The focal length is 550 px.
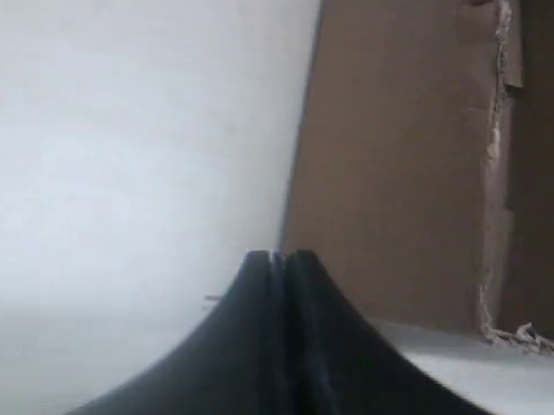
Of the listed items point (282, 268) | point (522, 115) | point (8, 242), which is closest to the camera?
point (282, 268)

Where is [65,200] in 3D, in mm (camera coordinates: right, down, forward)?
(-134, -5, 353)

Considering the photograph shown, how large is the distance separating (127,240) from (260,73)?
16.3 centimetres

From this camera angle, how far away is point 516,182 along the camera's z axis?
0.448m

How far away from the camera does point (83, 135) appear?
0.364m

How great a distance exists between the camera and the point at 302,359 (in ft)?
0.264

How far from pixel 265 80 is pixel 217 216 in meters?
0.115

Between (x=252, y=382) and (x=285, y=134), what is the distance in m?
0.361

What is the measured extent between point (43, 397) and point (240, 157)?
0.195 m

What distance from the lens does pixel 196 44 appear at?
40.5cm

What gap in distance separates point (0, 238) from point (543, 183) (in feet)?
1.269

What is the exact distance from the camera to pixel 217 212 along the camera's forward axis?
38.7cm

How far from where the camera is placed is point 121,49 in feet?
1.259

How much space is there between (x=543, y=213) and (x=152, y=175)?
0.967ft

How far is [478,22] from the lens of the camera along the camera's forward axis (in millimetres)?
301

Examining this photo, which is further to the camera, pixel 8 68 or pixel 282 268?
pixel 8 68

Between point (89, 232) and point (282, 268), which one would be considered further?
point (89, 232)

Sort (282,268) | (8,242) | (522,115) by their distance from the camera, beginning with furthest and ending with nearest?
1. (522,115)
2. (8,242)
3. (282,268)

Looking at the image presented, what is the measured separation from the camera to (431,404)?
6.3cm

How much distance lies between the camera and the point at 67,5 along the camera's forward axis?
1.234ft

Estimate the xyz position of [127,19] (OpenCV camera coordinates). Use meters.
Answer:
(-0.107, -0.135, 0.389)

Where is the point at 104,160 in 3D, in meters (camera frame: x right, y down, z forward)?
(-0.114, -0.032, 0.366)

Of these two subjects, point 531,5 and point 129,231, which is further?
point 531,5
